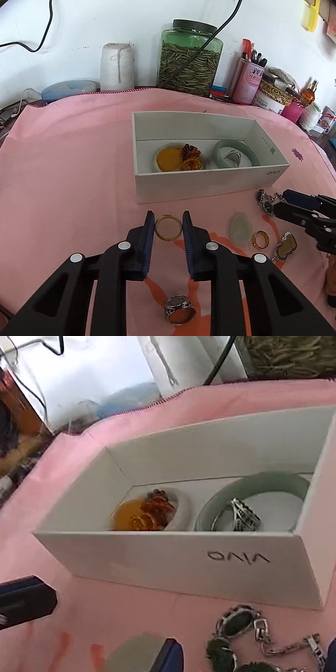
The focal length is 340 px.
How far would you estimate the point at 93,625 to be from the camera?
0.19m

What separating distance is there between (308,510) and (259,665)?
0.06 m

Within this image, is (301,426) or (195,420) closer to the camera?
(301,426)

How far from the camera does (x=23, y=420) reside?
2186mm

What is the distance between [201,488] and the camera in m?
0.24

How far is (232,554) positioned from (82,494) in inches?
6.31

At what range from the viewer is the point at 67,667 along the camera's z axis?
17.9 cm

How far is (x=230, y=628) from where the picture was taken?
141 millimetres

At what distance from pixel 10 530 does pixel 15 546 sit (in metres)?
0.05

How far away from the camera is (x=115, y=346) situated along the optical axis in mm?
479

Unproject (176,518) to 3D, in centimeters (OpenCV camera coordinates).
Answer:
(0.5, 0.9, 21.0)

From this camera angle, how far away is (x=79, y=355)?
1.740 ft

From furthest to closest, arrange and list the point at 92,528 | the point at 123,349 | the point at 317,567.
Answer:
the point at 123,349 → the point at 92,528 → the point at 317,567

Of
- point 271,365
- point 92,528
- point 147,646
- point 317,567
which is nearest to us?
point 317,567

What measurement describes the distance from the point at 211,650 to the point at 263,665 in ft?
0.09

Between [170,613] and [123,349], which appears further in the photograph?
[123,349]

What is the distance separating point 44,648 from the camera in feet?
0.67

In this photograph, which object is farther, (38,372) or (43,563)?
(38,372)

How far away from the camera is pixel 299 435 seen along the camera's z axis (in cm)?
17.8

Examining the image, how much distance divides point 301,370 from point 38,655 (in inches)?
11.88

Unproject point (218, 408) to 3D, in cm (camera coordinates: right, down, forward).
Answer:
(3.9, -8.2, 28.2)

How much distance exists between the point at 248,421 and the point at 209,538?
3.72 inches

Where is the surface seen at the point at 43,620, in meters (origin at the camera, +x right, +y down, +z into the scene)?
(-0.094, 0.079, 0.227)
